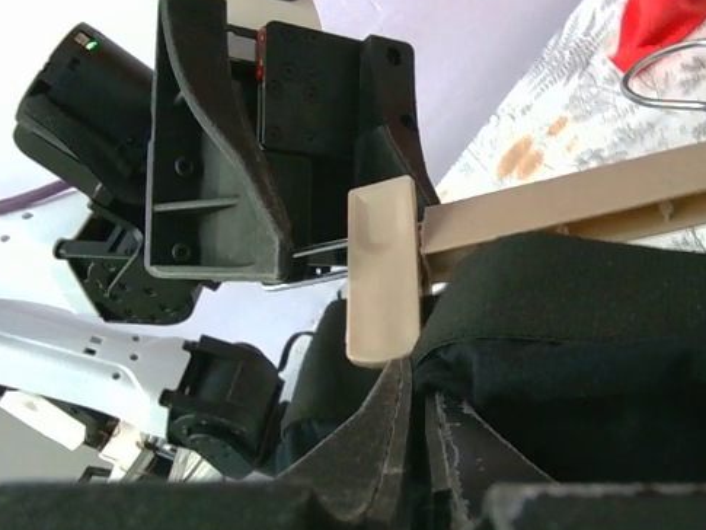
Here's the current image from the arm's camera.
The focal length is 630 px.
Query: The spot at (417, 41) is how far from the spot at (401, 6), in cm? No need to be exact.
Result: 4 cm
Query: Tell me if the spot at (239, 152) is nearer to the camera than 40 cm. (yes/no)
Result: yes
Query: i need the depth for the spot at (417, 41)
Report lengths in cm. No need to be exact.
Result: 67 cm
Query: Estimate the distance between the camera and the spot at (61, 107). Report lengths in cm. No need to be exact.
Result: 30 cm
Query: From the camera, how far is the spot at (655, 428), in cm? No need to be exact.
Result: 12 cm
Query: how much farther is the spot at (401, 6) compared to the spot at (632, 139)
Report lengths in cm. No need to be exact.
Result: 25 cm
